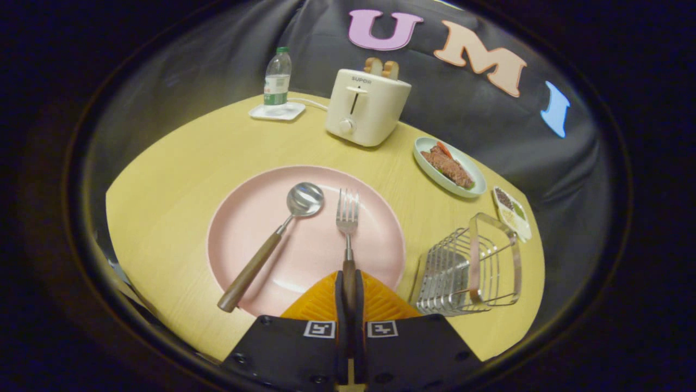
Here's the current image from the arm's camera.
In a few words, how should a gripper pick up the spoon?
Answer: Grasp it by the handle
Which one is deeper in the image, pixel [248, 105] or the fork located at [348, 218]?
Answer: Pixel [248, 105]
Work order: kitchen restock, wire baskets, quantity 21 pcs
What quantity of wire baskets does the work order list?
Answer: 21 pcs
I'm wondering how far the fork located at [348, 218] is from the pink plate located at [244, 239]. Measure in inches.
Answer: 4.9 in
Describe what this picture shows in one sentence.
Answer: A gripper reaches over a yellow table set with a pink plate holding cutlery, a toaster with bread, a bottle, a wire basket and dishes of food, with colorful letters on the dark backdrop.
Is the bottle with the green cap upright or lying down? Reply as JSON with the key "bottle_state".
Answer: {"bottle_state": "upright"}
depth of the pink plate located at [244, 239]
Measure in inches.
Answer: 6.6 in
